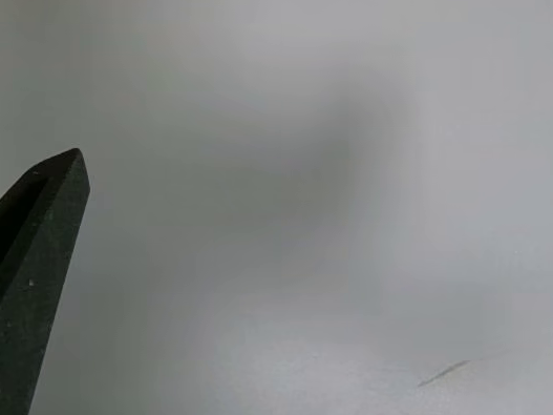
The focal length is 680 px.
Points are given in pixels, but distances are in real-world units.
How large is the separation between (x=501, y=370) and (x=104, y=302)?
0.443 ft

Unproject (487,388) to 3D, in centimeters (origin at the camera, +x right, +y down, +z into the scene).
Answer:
(7.2, 6.1, 23.0)

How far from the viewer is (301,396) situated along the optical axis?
0.744ft

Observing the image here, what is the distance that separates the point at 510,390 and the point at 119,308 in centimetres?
13.5

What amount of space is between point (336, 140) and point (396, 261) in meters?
0.04

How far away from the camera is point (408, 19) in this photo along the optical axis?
0.23 m

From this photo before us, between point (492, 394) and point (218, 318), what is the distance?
3.79 inches

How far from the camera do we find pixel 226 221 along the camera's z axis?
8.95 inches

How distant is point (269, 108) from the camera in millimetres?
229

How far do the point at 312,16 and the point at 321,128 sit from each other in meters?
0.04

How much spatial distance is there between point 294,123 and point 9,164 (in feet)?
0.31

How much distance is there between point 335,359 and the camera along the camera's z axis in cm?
22.8

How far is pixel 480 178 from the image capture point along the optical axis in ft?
0.76

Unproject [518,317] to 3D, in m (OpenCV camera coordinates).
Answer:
(0.083, 0.038, 0.231)

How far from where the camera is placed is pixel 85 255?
0.23 meters

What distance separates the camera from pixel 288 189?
9.00 inches

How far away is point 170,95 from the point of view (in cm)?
22.8

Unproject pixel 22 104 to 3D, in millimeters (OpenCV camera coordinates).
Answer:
(-84, -34, 225)
